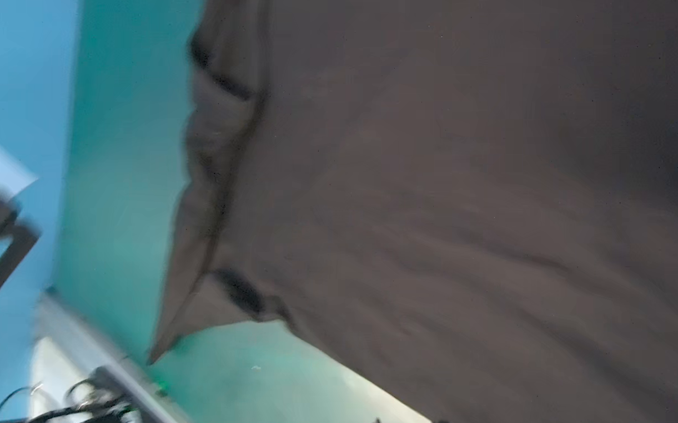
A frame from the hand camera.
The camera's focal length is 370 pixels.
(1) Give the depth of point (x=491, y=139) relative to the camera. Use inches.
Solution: 8.3
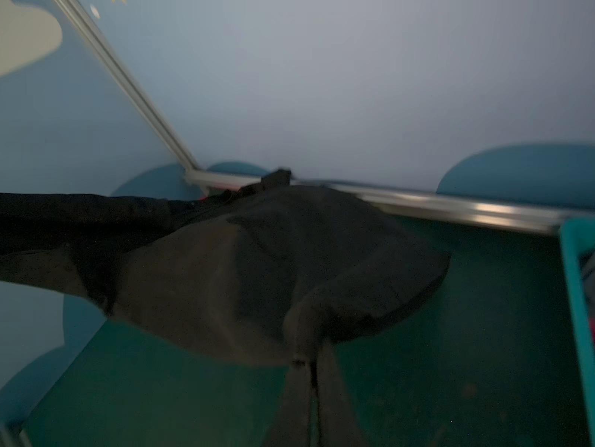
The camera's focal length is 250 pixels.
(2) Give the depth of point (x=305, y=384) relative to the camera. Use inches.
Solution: 2.8
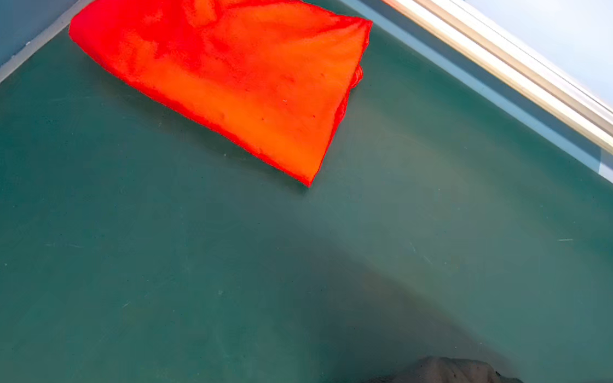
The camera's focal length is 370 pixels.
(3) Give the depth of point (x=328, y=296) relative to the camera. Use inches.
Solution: 12.5
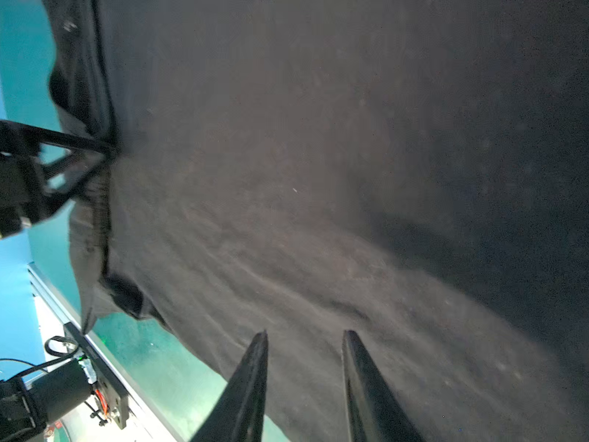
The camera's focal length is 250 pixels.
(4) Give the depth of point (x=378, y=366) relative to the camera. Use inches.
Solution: 5.4
